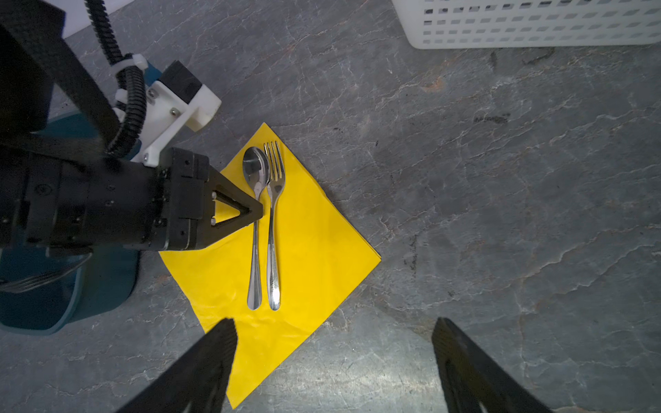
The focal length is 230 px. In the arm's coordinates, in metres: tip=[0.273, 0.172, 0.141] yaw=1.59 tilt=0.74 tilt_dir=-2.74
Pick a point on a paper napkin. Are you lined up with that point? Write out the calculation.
Paper napkin: pixel (314, 232)
Where the gripper would land if lowered straight down: (376, 286)
Offset right in the image: about -0.060 m
Offset up in the image: about 0.048 m
Image right, in the arm's axes = (cos(yaw), sin(yaw)) = (cos(1.59), sin(1.59)) = (-0.019, 1.000)
Image up, in the arm's axes = (-sin(yaw), cos(yaw)) = (-1.000, -0.019)
Move = offset right * image right + offset up * image up = -0.060 * (-0.019, 1.000) + 0.048 * (-1.000, -0.019) = (-0.047, -0.061) m
Target = tip + move = (0.273, 0.172) + (-0.047, -0.061) = (0.226, 0.111) m
Length of the move = sqrt((-0.047)^2 + (-0.061)^2) = 0.077 m
Lined up (within 0.02 m)? 0.077 >= 0.02, so no
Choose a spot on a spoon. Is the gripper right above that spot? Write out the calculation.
Spoon: pixel (255, 243)
Where the gripper would land if lowered straight down: (376, 286)
Offset right in the image: about -0.130 m
Offset up in the image: about 0.039 m
Image right, in the arm's axes = (cos(yaw), sin(yaw)) = (cos(1.59), sin(1.59)) = (-0.019, 1.000)
Image up, in the arm's axes = (-sin(yaw), cos(yaw)) = (-1.000, -0.019)
Move = offset right * image right + offset up * image up = -0.130 * (-0.019, 1.000) + 0.039 * (-1.000, -0.019) = (-0.037, -0.131) m
Target = tip + move = (0.273, 0.172) + (-0.037, -0.131) = (0.236, 0.041) m
Length of the move = sqrt((-0.037)^2 + (-0.131)^2) = 0.136 m
Lined up (within 0.02 m)? 0.136 >= 0.02, so no
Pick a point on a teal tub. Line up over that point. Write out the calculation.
Teal tub: pixel (107, 286)
Where the gripper would land if lowered straight down: (376, 286)
Offset right in the image: about -0.300 m
Offset up in the image: about -0.005 m
Image right, in the arm's axes = (cos(yaw), sin(yaw)) = (cos(1.59), sin(1.59)) = (-0.019, 1.000)
Image up, in the arm's axes = (-sin(yaw), cos(yaw)) = (-1.000, -0.019)
Move = offset right * image right + offset up * image up = -0.300 * (-0.019, 1.000) + (-0.005) * (-1.000, -0.019) = (0.011, -0.300) m
Target = tip + move = (0.273, 0.172) + (0.011, -0.300) = (0.284, -0.128) m
Length of the move = sqrt(0.011^2 + (-0.300)^2) = 0.300 m
Lined up before the move (within 0.02 m)? 0.300 >= 0.02, so no
